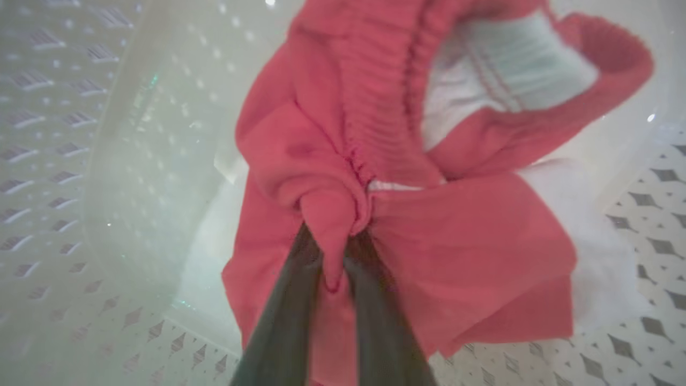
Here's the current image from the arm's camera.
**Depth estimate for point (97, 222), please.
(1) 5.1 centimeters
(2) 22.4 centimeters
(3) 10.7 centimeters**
3

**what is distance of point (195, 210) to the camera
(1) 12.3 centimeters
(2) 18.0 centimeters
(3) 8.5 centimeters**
1

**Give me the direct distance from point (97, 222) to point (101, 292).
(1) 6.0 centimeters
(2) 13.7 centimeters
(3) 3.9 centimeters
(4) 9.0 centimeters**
3

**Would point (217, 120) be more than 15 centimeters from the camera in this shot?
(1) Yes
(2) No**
2

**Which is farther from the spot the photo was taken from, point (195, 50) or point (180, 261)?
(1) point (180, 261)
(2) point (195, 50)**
1

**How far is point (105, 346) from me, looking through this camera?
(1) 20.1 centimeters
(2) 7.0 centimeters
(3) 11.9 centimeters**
3

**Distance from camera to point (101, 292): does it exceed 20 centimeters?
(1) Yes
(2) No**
2

